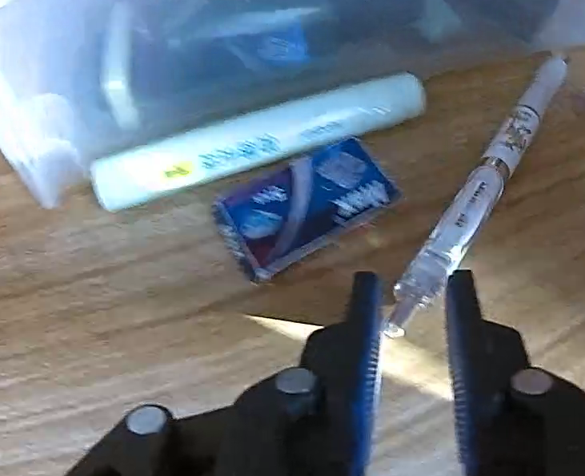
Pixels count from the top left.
Query: Give the pixel coordinates of a pale green tube. Write can't see it for anything that's not in the picture.
Result: (255,143)
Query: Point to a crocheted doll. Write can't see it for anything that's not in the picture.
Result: can't see it
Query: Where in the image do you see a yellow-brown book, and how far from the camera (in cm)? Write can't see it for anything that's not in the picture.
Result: can't see it
Query: Using depth, how far is the white printed barrel at (496,165) from the point at (419,252)? Write can't see it for anything that's not in the picture.
Result: 3.9 centimeters
Query: Depth of the point at (83,376) from the viewer?
Result: 12.3 centimeters
Query: Any blue packet in view? (yes/no)
Result: Yes
Query: In this photo, does the point at (95,126) lie less than 6 centimeters from the point the shot was taken from? (yes/no)
Result: No
